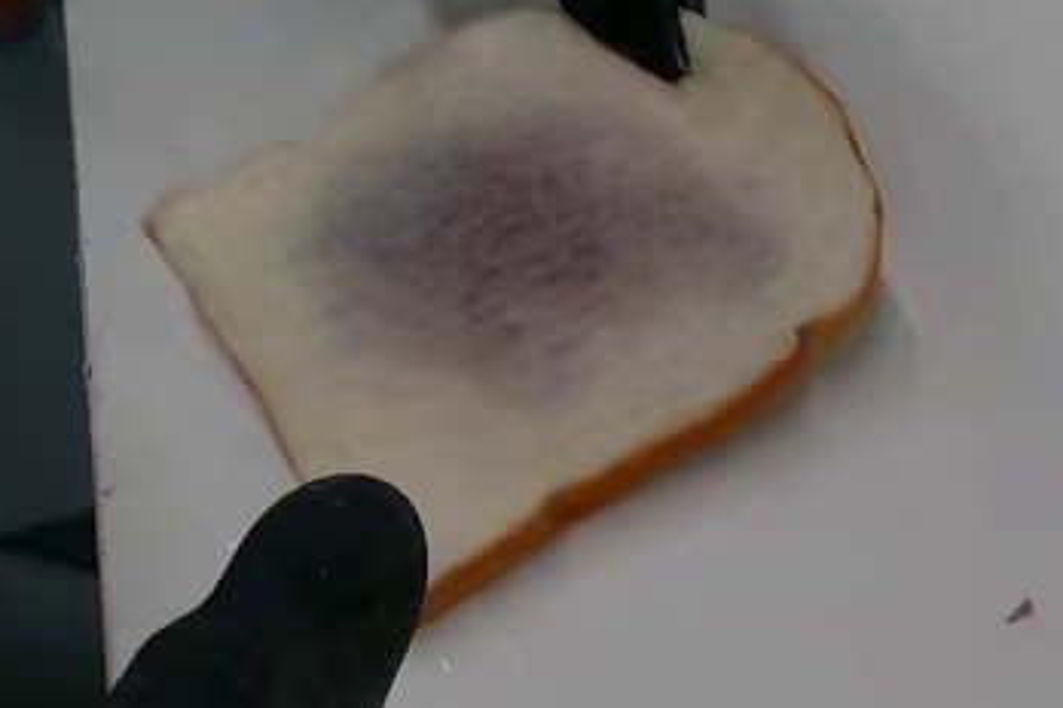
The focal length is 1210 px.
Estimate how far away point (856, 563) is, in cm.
22.9
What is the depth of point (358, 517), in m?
0.096
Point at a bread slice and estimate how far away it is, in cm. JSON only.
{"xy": [536, 267], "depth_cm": 25.6}
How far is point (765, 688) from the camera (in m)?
0.217
